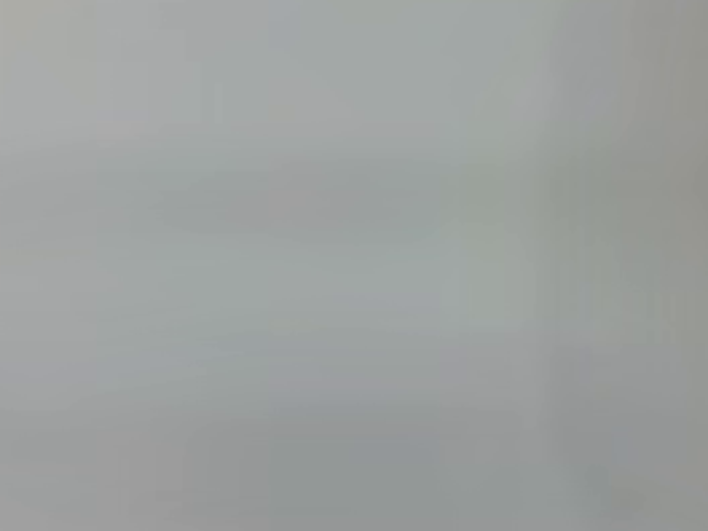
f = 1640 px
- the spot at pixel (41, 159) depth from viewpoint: 45 cm
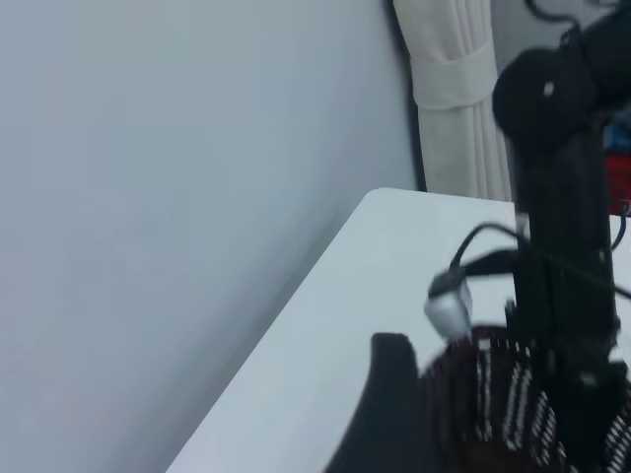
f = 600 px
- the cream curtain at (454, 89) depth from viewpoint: 119 cm
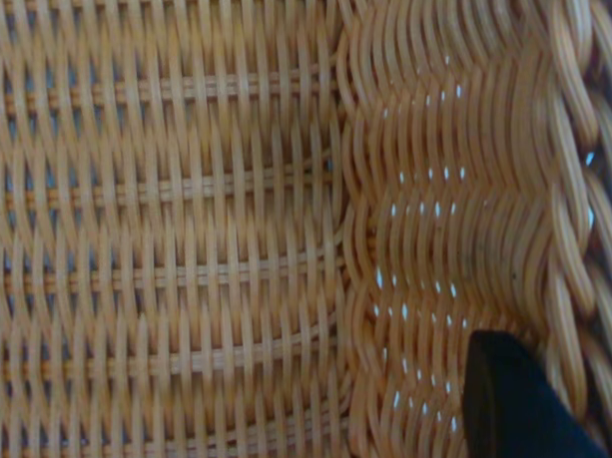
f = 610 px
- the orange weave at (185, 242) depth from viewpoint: 19 cm
